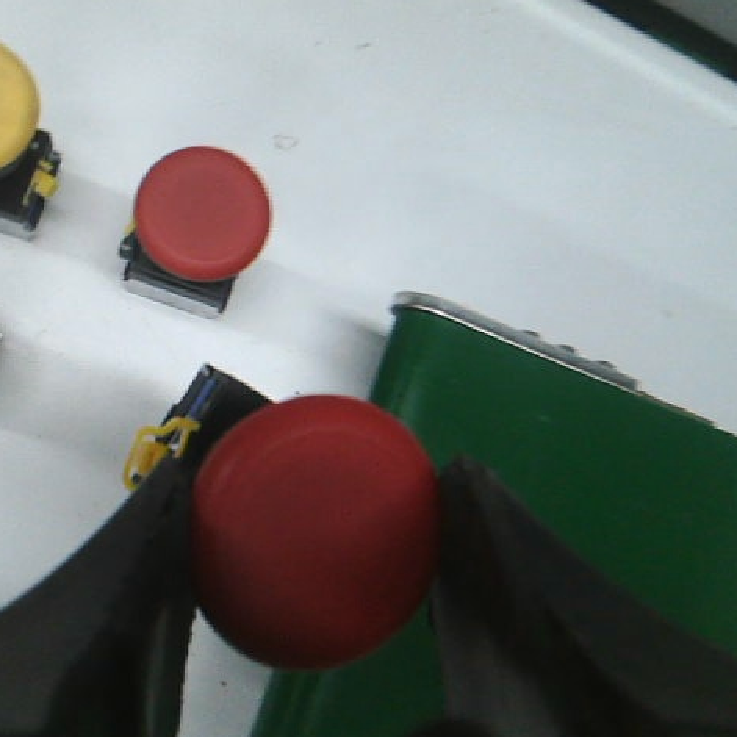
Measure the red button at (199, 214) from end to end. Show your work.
Physical size ≈ 3.7 cm
Edge pixels: (135, 214), (269, 214)
Size in the image = 269 − 135 = 134 px
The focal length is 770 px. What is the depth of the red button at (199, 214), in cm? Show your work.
Depth = focal length × physical size / size in the image = 770 × 3.7 / 134 = 21.3 cm
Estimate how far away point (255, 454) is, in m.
0.11
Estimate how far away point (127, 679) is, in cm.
8.1
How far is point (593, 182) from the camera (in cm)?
33.4
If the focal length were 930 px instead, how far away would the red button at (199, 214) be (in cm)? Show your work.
Depth = focal length × physical size / size in the image = 930 × 3.7 / 134 = 25.7 cm
